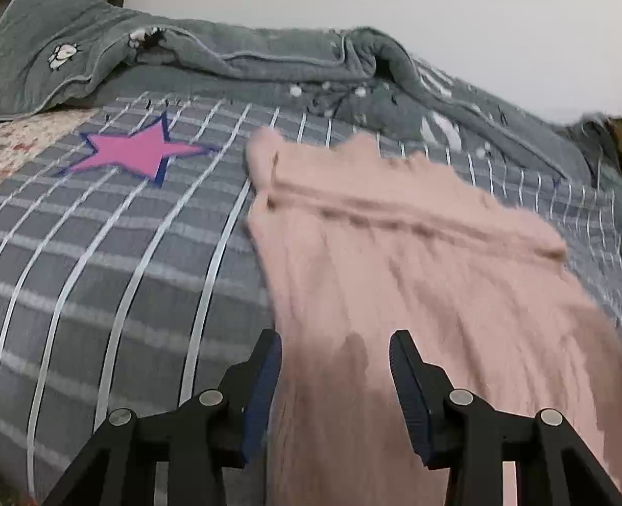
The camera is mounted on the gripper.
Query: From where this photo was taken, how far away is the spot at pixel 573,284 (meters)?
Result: 0.253 meters.
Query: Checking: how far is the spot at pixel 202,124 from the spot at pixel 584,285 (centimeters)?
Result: 52.4 centimeters.
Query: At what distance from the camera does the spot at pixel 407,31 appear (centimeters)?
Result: 70.9 centimeters.
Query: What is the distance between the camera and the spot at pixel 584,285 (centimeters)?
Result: 27.3 centimeters.
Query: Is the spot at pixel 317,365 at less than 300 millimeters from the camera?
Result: Yep.
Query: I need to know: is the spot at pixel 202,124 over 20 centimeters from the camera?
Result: Yep.
